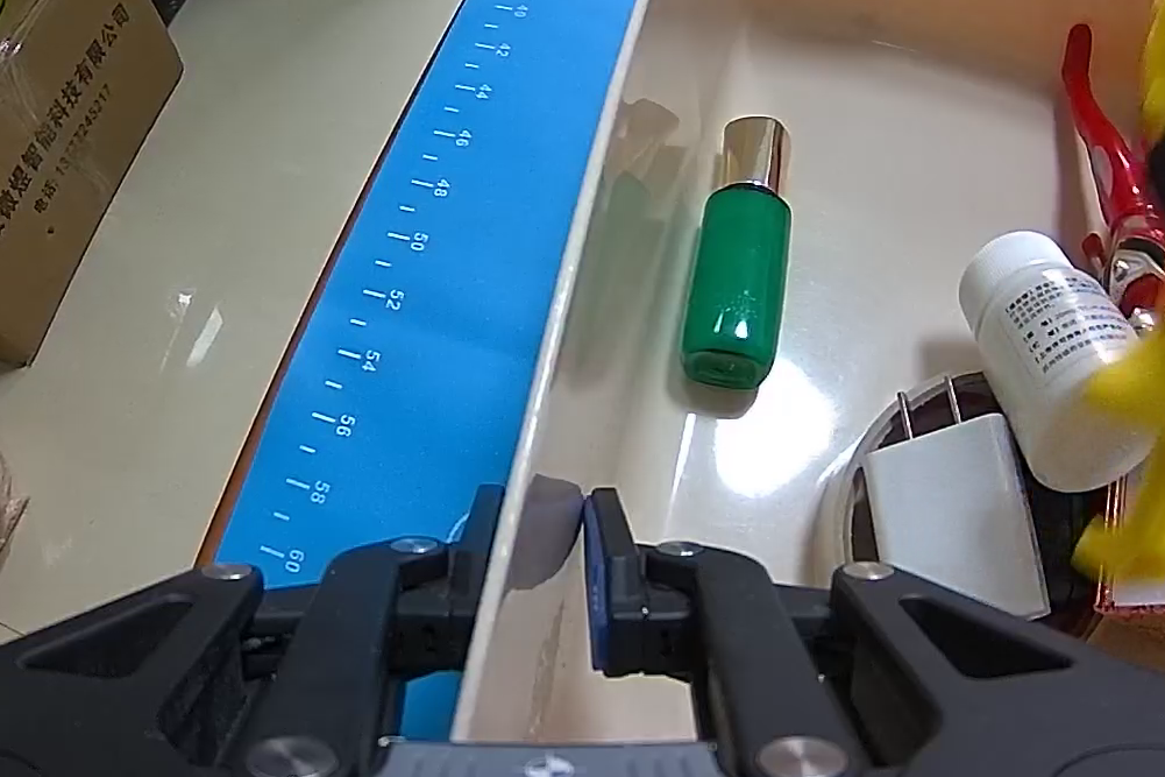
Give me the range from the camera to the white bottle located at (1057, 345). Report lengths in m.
Maybe 0.156 m.
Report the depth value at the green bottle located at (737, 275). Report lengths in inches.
The camera is 8.3 in from the green bottle located at (737, 275).
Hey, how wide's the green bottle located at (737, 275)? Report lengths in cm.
My estimate is 2.4 cm.
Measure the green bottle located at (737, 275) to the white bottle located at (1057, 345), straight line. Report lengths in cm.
Best guess: 8.1 cm.
